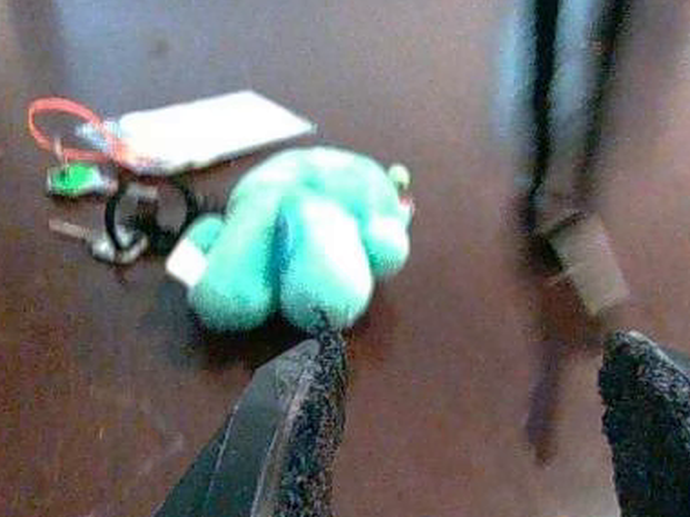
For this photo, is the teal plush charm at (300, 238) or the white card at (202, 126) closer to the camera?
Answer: The teal plush charm
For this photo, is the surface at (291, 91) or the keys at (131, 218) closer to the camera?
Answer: The keys at (131, 218)
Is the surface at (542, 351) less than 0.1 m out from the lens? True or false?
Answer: False
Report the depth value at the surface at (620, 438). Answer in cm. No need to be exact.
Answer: 10 cm
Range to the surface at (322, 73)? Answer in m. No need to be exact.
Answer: 0.47 m
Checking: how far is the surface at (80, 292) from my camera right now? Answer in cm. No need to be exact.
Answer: 29 cm
